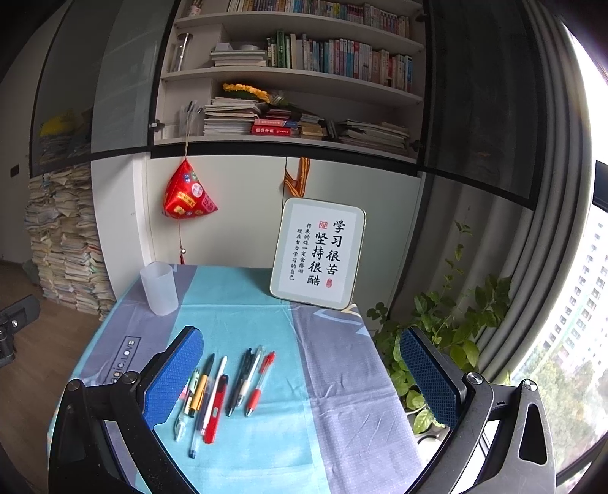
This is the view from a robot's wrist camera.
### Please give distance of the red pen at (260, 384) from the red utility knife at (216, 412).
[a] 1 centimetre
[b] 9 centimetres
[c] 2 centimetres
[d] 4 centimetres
[b] 9 centimetres

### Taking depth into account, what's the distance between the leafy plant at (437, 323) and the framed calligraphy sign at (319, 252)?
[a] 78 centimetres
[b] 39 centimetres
[b] 39 centimetres

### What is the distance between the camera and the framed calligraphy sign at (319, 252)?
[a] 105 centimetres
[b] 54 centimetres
[b] 54 centimetres

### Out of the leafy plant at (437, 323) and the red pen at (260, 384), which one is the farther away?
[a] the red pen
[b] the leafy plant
[b] the leafy plant

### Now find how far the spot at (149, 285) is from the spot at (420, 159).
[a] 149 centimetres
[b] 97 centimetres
[b] 97 centimetres

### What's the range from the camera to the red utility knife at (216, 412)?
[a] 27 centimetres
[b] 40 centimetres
[a] 27 centimetres

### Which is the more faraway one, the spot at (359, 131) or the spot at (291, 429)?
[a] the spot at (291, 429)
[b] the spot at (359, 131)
[b] the spot at (359, 131)

